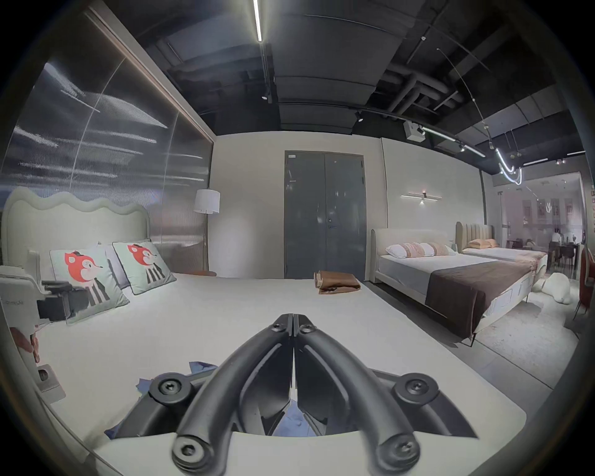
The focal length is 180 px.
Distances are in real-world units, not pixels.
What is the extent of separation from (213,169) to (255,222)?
4.401 feet

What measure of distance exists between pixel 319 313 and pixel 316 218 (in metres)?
2.328

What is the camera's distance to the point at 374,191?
117.08 inches

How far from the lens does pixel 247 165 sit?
2.898 m

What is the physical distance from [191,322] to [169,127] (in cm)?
233.3

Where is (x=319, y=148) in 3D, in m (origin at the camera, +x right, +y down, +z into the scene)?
(0.397, -1.640, 2.919)

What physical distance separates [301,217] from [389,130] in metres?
2.686

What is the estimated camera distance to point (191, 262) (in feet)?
7.699

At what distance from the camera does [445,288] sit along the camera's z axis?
3.903ft

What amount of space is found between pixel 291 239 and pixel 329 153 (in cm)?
170.7

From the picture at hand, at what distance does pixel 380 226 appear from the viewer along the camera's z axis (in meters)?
3.002

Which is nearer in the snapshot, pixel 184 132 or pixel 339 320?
pixel 339 320

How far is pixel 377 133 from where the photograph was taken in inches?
116.47

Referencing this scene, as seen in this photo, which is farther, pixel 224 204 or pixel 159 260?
pixel 224 204

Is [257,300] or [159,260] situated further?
[159,260]

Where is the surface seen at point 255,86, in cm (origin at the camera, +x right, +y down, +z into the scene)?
(-82.0, -295.8, 252.1)

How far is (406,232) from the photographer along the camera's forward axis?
9.236 feet

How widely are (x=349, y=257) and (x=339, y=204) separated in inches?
36.86

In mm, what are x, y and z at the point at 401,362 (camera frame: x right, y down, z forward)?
(303, 361, 374)

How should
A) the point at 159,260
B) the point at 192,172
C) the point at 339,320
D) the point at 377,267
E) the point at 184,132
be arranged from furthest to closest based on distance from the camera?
the point at 377,267
the point at 192,172
the point at 184,132
the point at 159,260
the point at 339,320

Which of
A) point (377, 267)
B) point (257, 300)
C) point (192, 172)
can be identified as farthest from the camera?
point (377, 267)

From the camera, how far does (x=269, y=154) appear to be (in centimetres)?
290.0

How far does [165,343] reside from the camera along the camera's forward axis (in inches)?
16.55
